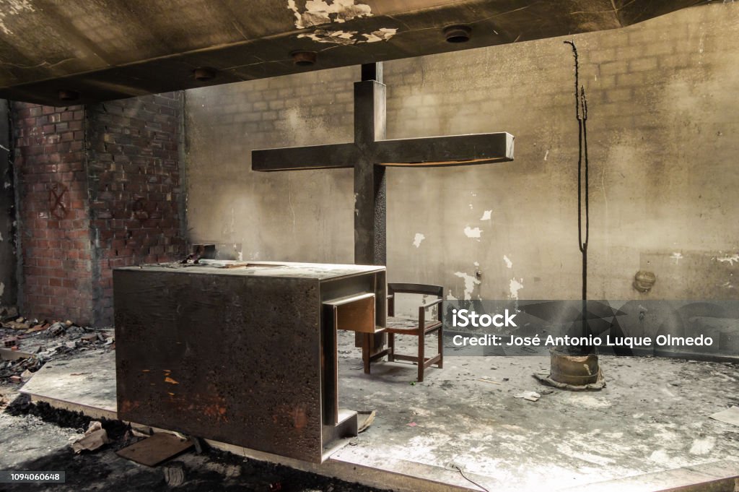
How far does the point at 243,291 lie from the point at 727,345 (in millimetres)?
4337

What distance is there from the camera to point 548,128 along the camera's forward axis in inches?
200

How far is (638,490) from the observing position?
7.97 ft

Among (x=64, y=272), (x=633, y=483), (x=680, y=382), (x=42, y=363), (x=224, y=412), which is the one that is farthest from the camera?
(x=64, y=272)

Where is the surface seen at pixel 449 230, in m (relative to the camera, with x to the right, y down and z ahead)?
(0.86, -0.16, 5.55)

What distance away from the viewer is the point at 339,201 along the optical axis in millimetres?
6055

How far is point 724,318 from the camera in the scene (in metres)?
4.63

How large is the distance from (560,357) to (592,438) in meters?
1.01

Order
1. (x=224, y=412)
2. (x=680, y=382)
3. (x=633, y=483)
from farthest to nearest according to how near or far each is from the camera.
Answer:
(x=680, y=382), (x=224, y=412), (x=633, y=483)

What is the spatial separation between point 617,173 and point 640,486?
3.18 m

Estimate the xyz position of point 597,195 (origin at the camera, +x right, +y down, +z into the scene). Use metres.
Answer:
(2.17, -0.48, 4.92)

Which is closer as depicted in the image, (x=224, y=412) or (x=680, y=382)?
(x=224, y=412)

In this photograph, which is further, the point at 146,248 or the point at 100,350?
the point at 146,248

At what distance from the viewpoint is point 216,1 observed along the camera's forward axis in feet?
9.84

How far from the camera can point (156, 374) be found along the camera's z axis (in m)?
3.18

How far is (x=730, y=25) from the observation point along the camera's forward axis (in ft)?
14.5

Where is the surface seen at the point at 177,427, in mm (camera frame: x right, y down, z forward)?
(-1165, 1097, 3137)

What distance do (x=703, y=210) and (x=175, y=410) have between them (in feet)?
15.0

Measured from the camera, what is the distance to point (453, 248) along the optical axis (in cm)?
554

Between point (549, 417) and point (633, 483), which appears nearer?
point (633, 483)

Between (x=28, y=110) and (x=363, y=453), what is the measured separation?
593cm

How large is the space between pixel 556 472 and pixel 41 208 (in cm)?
624

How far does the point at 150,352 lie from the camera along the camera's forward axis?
10.5 ft
